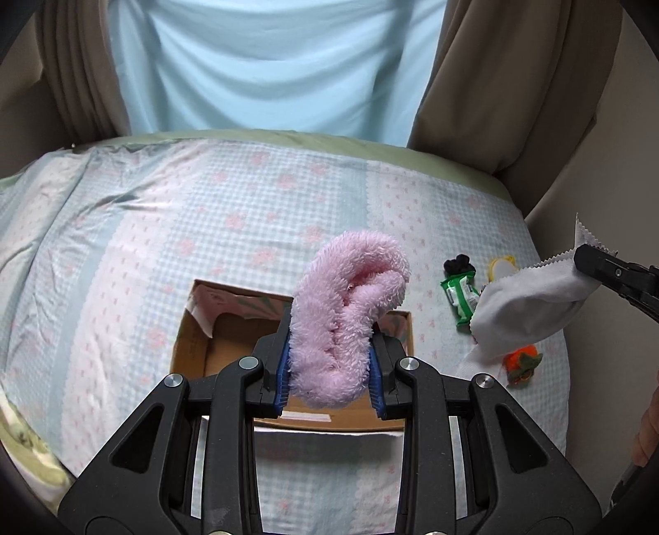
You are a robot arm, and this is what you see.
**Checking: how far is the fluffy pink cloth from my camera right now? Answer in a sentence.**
The fluffy pink cloth is at a depth of 9.4 cm.

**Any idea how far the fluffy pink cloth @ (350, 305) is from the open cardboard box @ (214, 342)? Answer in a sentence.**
In the real scene, the fluffy pink cloth and the open cardboard box are separated by 36.3 cm, point to point.

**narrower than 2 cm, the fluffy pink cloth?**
No

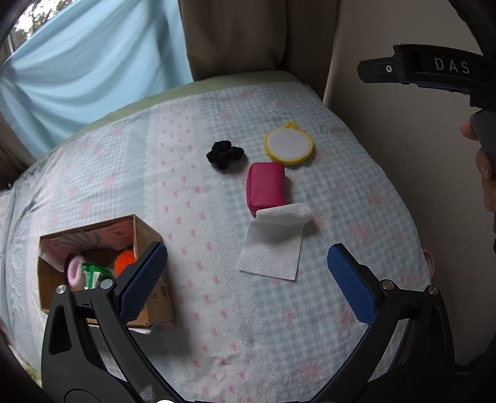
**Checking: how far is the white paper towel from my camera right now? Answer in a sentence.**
The white paper towel is at a depth of 31.7 cm.

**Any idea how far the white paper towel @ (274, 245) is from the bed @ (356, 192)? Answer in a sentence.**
In the real scene, the white paper towel and the bed are separated by 20.6 cm, point to point.

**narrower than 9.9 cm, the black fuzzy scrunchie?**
Yes

